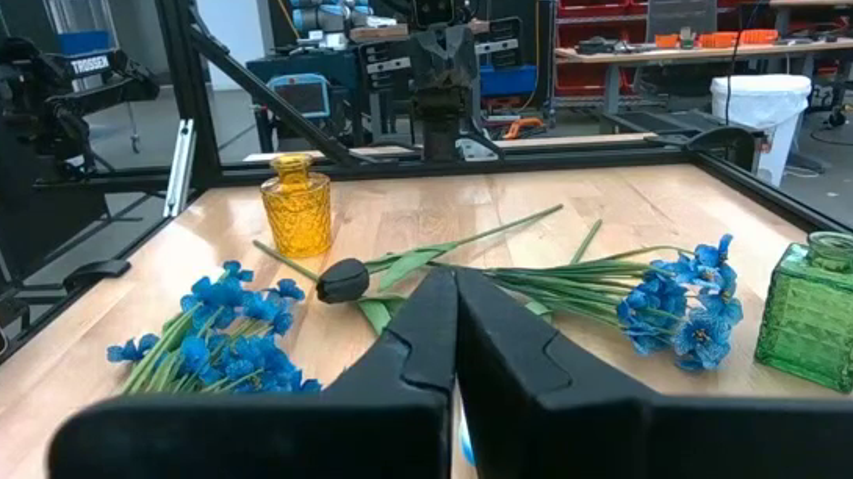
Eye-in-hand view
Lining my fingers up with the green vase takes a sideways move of 241 millimeters to the right.
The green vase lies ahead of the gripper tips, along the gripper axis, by 169 millimeters.
